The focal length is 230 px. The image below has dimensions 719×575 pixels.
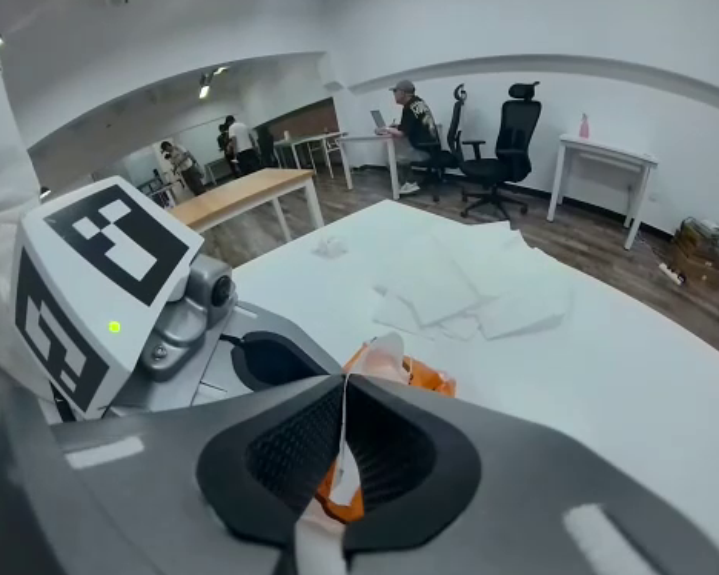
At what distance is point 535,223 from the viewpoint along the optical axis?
1.575 m

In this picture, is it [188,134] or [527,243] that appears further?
[188,134]

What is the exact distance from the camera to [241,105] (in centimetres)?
429.5

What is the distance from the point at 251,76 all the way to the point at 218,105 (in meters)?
1.047

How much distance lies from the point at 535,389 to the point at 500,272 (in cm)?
15.5

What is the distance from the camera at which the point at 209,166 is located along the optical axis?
4279 mm

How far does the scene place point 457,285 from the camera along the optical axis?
29.0 cm

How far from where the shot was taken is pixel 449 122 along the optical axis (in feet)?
6.851

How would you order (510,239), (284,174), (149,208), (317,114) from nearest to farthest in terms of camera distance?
(149,208) < (510,239) < (284,174) < (317,114)

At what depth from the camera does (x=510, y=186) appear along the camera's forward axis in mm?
2053

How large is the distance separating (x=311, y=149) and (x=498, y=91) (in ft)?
10.803

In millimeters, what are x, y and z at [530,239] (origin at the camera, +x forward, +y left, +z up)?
(1449, -1254, 333)

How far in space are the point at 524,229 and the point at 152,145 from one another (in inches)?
261.31

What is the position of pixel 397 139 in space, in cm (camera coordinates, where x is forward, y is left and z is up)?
(197.5, -37.8, 143.7)

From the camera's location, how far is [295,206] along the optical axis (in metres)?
2.698

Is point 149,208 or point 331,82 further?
point 331,82

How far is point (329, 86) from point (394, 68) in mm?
1274

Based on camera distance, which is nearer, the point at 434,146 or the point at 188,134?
the point at 434,146

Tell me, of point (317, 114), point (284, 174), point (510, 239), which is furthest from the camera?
point (317, 114)

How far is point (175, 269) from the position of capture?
8.6 centimetres

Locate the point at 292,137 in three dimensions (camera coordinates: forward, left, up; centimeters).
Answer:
(429.2, 144.3, 324.0)

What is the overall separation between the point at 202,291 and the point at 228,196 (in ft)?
4.253

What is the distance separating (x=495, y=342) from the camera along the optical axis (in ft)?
0.801
